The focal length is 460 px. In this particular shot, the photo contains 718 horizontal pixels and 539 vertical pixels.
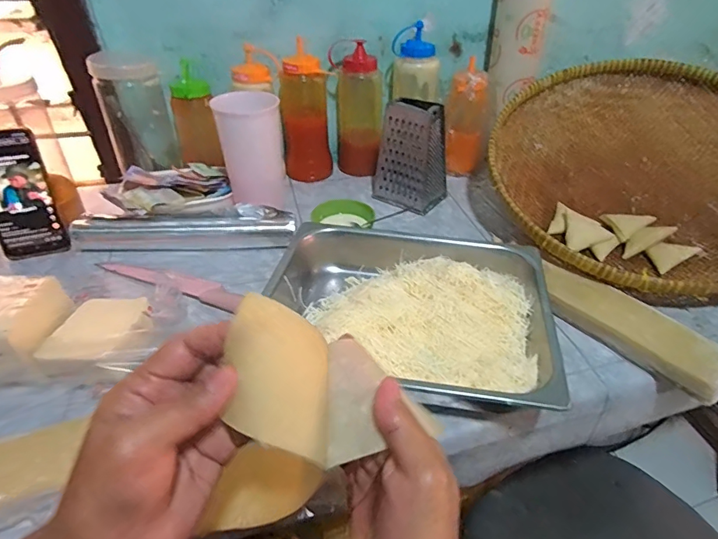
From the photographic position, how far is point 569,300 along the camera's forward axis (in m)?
0.57

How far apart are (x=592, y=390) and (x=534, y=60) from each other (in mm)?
616

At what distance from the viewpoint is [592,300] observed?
0.56 metres

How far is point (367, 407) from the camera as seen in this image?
0.27 m

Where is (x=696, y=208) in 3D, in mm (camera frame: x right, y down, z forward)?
(534, -96, 687)

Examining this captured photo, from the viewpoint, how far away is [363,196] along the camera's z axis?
854 millimetres

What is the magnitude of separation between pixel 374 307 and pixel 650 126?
62.3 cm

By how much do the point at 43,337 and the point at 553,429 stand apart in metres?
0.55

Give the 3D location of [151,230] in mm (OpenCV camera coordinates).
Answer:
(-291, -55, 673)

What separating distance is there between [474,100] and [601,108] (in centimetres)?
22.8

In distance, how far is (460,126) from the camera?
2.726ft

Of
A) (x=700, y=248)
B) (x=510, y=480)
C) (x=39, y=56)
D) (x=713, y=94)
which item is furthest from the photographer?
(x=510, y=480)

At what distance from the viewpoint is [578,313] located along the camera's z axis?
0.55m

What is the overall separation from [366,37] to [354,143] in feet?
0.61

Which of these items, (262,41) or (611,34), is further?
(611,34)

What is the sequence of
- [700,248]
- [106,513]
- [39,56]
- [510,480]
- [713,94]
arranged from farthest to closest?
[510,480]
[39,56]
[713,94]
[700,248]
[106,513]

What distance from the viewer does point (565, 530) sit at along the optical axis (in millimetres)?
863

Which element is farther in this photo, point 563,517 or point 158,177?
point 563,517

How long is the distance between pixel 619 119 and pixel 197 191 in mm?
729

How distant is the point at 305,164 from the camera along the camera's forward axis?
2.831ft

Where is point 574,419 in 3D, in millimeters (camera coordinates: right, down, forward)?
(239, 166, 490)

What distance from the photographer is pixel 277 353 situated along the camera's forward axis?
246 millimetres

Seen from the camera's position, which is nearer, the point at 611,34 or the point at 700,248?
the point at 700,248
